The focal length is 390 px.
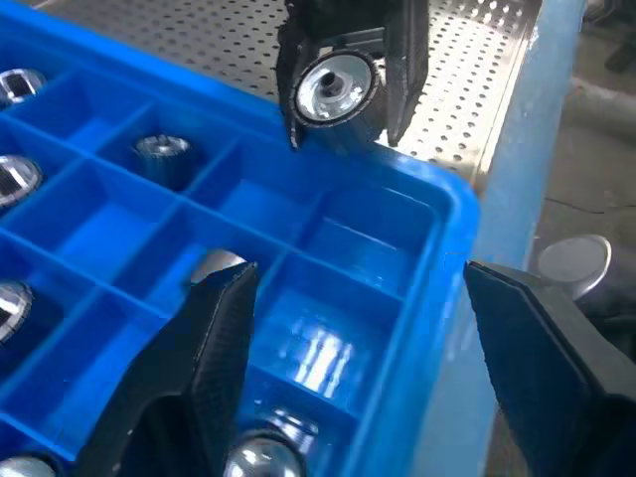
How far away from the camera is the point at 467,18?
0.427 m

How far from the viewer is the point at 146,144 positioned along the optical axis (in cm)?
21.3

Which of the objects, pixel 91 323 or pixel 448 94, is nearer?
pixel 91 323

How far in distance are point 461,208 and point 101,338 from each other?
17.1 centimetres

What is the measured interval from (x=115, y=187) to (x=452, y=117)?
25.6 centimetres

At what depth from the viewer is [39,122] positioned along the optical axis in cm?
22.0

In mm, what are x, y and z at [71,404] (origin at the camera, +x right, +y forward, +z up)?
(-102, 158, -68)

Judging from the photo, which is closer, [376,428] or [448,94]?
[376,428]

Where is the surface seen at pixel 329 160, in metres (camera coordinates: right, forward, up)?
(0.005, 0.197, 0.040)

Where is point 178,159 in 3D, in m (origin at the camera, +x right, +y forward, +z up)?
(-0.076, 0.210, 0.044)

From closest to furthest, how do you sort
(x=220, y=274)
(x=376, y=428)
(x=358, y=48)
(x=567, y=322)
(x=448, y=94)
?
(x=567, y=322), (x=220, y=274), (x=376, y=428), (x=358, y=48), (x=448, y=94)

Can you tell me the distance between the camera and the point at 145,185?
7.45 inches

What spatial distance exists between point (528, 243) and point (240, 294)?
0.697ft

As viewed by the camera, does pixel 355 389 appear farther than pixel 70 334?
Yes

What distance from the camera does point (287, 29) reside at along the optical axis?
18.6cm

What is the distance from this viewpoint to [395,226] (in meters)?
0.209

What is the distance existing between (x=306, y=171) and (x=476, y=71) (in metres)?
0.249

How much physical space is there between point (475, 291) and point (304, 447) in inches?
4.13

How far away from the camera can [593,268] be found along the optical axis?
34.5cm

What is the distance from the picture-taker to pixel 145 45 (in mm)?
330

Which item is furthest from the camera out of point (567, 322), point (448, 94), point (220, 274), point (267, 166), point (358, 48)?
point (448, 94)

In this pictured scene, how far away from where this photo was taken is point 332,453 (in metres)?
0.159

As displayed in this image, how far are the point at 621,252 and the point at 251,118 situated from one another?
349 mm
